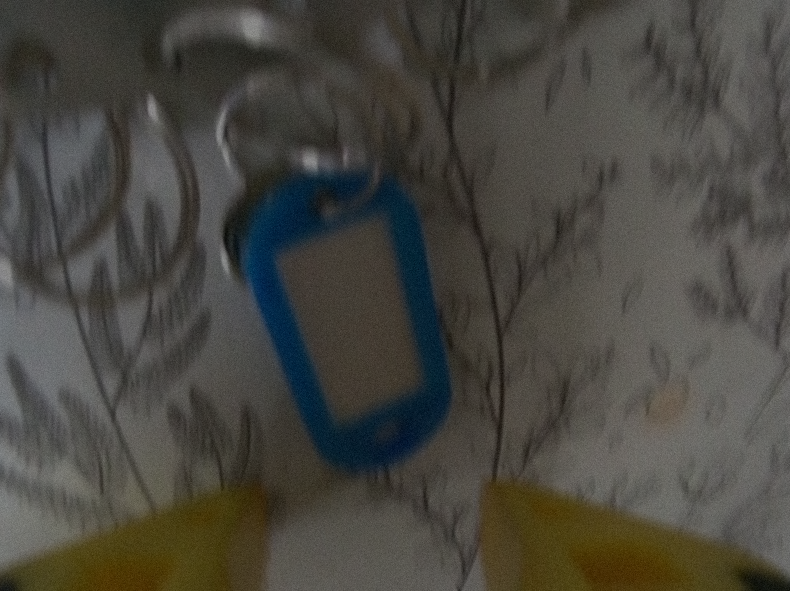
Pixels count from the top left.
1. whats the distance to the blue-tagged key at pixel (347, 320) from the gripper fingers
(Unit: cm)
about 3.4 centimeters
